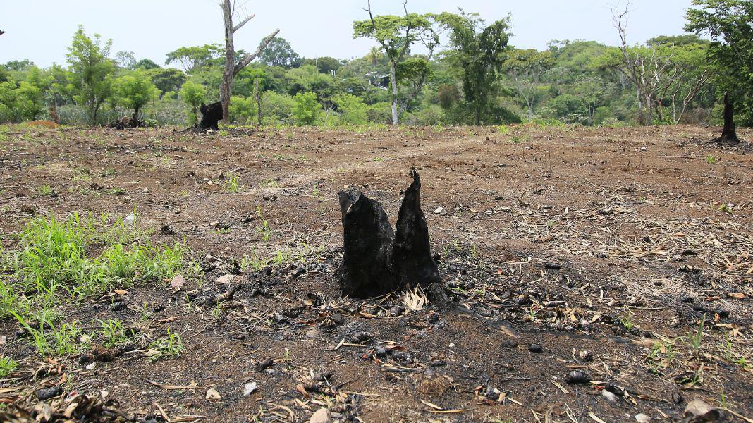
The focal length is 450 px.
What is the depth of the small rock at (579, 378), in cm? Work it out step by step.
Endpoints: (564, 378), (590, 378)
True span ≈ 10.4 cm
Span in pixels = 590 − 564 = 26 px
Distance = focal length × true span ÷ span in pixels = 450 × 10.4 ÷ 26 = 180.0 cm
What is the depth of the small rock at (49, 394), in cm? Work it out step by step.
Endpoints: (36, 396), (61, 388)
True span ≈ 10.4 cm
Span in pixels = √((61 − 36)² + (396 − 388)²) = 26 px
Distance = focal length × true span ÷ span in pixels = 450 × 10.4 ÷ 26 = 180.0 cm
